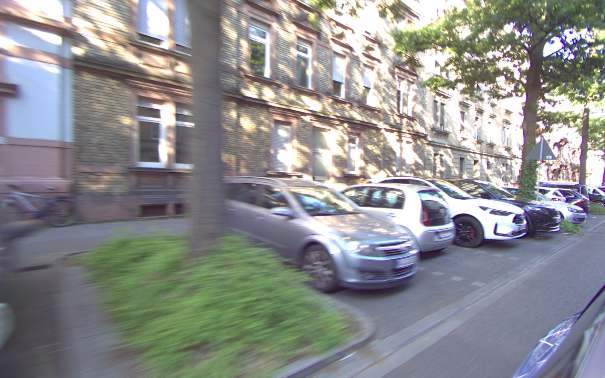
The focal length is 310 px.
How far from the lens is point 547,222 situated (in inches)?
345

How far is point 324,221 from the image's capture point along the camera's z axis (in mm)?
4270

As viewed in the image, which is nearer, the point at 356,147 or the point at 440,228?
the point at 440,228

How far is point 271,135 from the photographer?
1229 centimetres

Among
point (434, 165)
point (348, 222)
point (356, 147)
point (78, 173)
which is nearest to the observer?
point (348, 222)

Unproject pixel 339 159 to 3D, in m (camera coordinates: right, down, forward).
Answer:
(1.95, -1.19, 14.94)

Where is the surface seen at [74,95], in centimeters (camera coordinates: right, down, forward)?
(-586, -226, 817)

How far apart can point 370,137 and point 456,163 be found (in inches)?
418

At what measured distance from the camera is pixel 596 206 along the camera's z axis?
18.9 metres

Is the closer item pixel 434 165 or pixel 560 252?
pixel 560 252

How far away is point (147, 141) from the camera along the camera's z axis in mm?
13562

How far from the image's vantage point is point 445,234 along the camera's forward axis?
612 cm

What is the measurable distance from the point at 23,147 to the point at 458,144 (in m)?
24.1

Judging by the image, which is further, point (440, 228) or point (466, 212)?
point (466, 212)

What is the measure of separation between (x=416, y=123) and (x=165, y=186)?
1522cm

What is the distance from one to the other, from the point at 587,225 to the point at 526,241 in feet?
20.8

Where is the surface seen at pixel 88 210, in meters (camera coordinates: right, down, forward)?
(-5.50, 0.65, 8.20)

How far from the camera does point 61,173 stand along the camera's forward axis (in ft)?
26.2

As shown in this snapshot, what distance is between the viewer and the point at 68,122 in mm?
8078

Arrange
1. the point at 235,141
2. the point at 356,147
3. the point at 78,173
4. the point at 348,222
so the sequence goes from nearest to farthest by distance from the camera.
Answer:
1. the point at 348,222
2. the point at 78,173
3. the point at 235,141
4. the point at 356,147

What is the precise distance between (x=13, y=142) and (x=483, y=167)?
97.8 feet

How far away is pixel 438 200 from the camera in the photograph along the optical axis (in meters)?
6.82

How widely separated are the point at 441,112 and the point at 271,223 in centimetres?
2037
